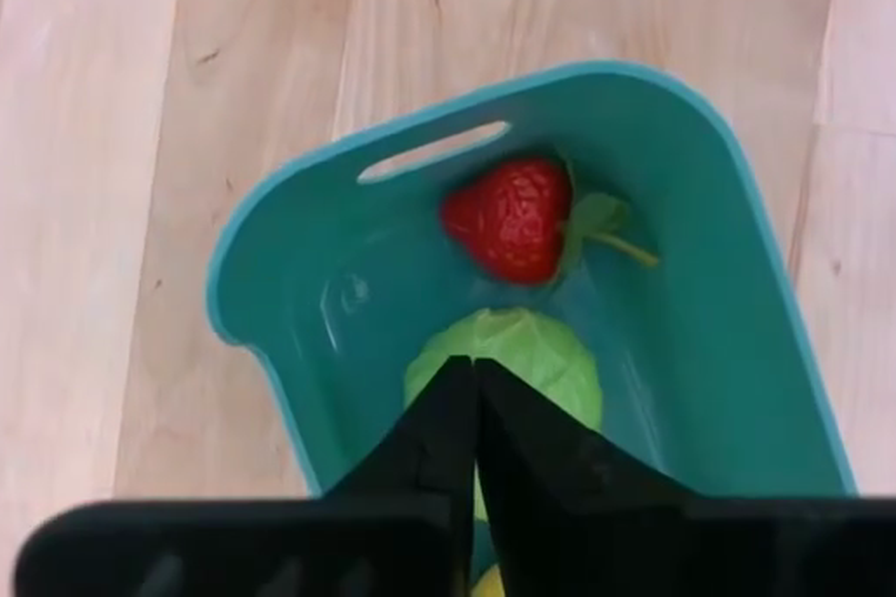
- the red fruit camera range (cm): 14
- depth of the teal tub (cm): 15
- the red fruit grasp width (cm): 3
